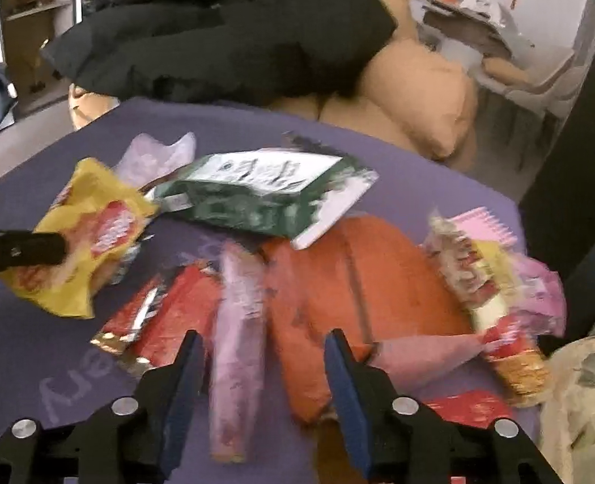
The range from the camera to pixel (60,77) is 150 centimetres.
The range from the camera to the pink wrapper @ (238,360) is 16 centimetres.
The range from the camera to pixel (349,46) is 54 centimetres.
The range from the camera to pixel (552,264) is 49 centimetres.
The range from the camera to pixel (317,79) is 54 centimetres.
The range from the camera to the orange bag @ (354,291) is 19 centimetres.
From where the picture was taken, pixel (474,27) is about 194 centimetres away.
The distance between the lens and pixel (64,175) is 29 centimetres.
